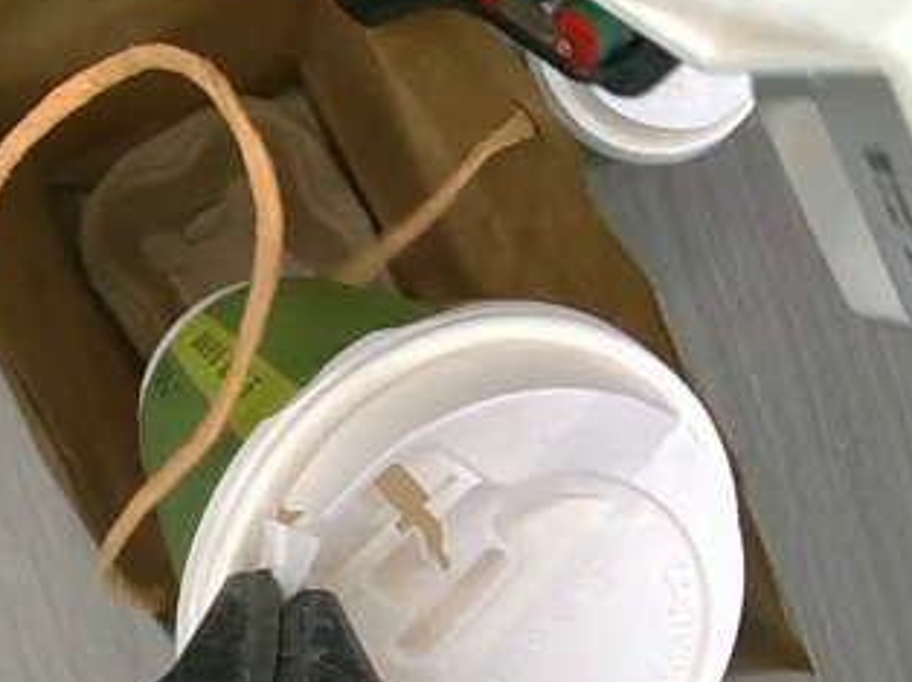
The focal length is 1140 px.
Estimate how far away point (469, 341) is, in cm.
14.7
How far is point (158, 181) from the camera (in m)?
0.446
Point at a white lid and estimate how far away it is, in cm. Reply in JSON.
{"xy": [501, 480], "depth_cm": 14.8}
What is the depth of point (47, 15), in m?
0.270
